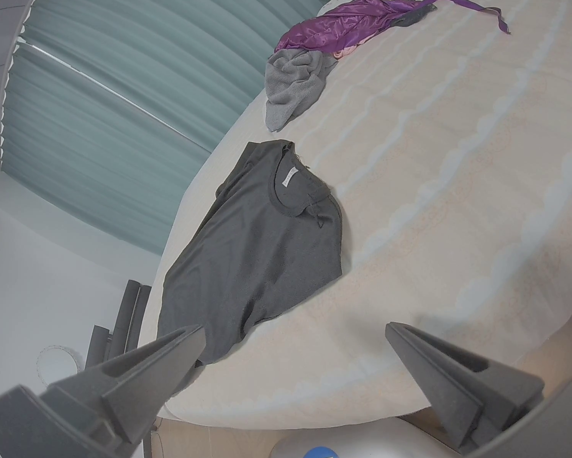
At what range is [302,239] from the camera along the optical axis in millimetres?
212

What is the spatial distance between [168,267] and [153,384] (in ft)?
2.63

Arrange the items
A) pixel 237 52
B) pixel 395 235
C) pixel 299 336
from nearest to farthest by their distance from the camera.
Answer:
pixel 395 235 < pixel 299 336 < pixel 237 52

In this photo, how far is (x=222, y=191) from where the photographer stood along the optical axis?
463 mm

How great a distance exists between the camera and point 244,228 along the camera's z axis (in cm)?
33.0

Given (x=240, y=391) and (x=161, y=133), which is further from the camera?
(x=161, y=133)

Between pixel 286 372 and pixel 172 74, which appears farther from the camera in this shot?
pixel 172 74

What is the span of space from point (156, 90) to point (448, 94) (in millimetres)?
1847

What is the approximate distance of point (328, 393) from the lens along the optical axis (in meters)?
0.12

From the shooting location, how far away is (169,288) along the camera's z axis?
0.54m

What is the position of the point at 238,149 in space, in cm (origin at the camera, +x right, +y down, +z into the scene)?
(-16.6, -27.3, 65.0)

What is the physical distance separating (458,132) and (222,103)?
1698 mm

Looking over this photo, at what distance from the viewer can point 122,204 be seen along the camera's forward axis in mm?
1798

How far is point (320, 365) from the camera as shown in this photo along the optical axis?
13.6cm

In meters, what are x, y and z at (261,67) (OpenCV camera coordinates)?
(-0.189, -1.228, 1.250)

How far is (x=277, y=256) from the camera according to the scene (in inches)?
9.00

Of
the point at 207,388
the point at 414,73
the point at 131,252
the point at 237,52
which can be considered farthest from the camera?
the point at 131,252

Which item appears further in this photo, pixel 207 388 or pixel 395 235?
pixel 207 388

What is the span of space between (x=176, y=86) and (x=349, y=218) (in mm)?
1760

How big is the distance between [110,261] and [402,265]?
9.063 ft

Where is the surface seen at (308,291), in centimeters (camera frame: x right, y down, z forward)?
(2.1, 5.6, 17.4)

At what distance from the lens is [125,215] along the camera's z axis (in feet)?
6.20

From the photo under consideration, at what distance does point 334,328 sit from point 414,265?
76mm
